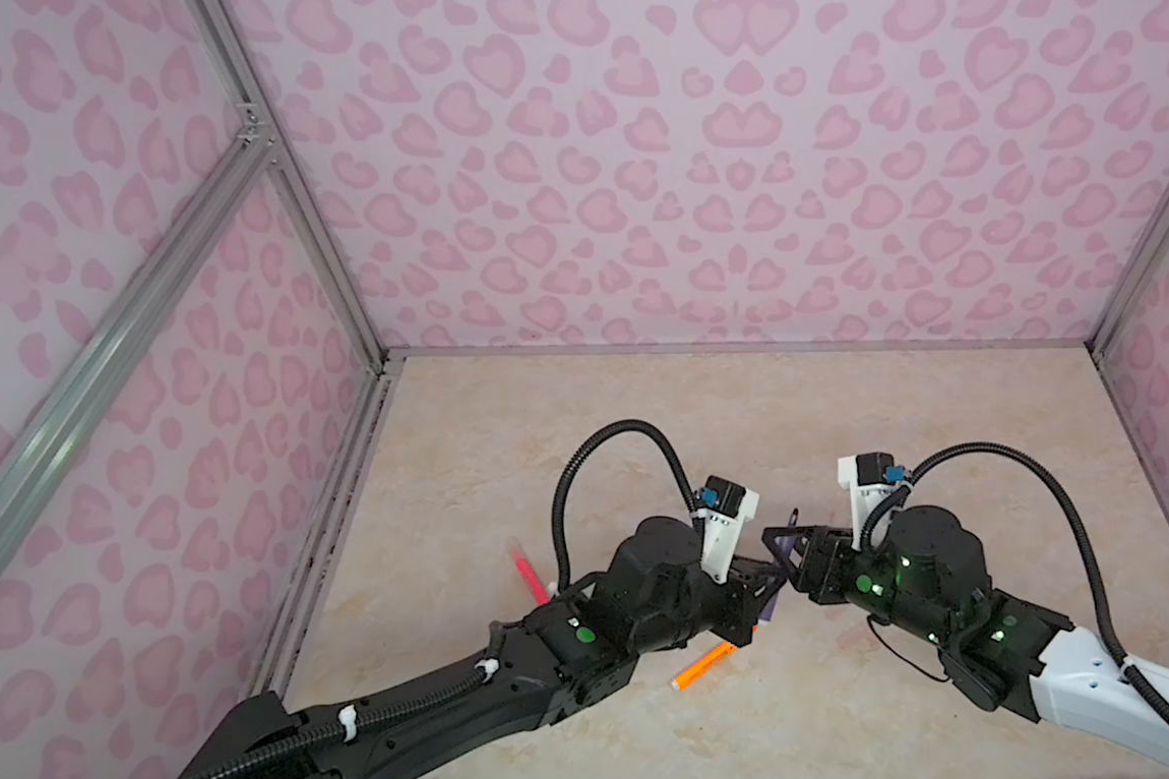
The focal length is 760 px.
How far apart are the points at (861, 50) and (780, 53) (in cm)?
9.8
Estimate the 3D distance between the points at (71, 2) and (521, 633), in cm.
70.4
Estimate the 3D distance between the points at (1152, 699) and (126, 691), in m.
0.905
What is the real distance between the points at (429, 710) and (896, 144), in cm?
86.3
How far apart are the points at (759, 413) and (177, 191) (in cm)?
77.8
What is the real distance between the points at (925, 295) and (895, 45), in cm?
40.2
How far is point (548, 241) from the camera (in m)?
1.108
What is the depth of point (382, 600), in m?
0.962
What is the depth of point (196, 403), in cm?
86.4
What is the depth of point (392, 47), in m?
0.900
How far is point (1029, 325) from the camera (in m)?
1.246
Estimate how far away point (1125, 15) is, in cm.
87.9
